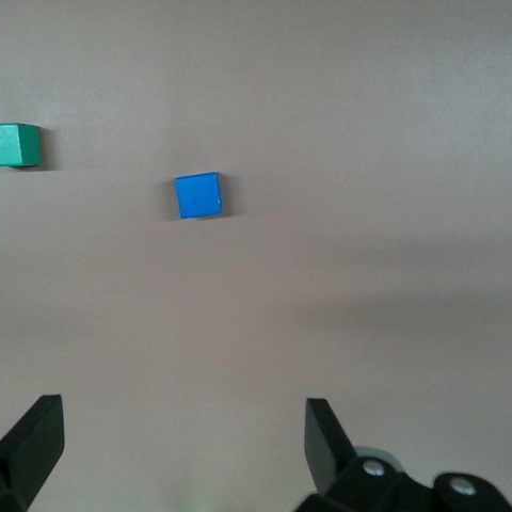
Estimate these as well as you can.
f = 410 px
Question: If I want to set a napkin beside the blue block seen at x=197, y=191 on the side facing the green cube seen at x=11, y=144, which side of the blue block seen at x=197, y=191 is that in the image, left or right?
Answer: left

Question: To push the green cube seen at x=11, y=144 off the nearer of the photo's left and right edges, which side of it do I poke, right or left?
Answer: right

